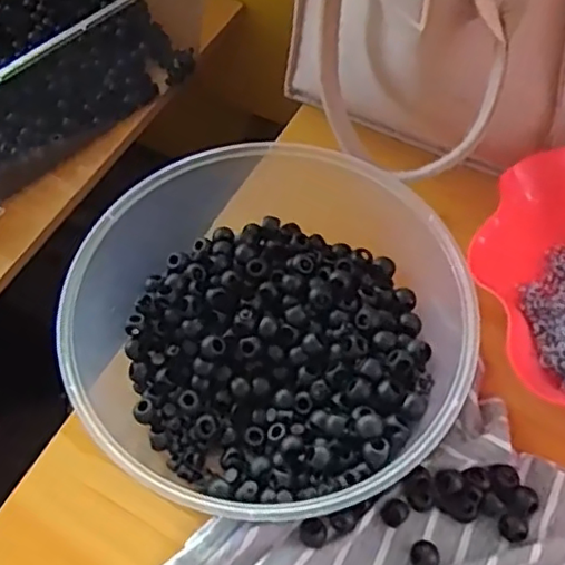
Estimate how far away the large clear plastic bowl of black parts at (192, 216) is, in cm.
42.3
